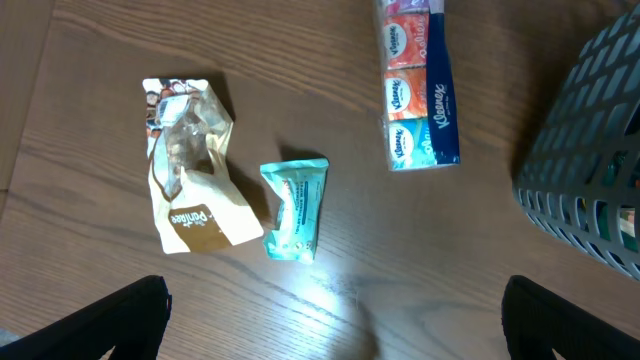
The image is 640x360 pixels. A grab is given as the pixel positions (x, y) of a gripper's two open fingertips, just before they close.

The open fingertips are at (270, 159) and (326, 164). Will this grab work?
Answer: No

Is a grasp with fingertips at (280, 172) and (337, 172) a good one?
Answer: No

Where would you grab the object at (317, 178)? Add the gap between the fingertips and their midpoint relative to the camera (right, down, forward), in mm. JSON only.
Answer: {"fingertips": [[270, 210], [326, 212]], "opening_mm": 69, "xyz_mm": [-29, 37, 392]}

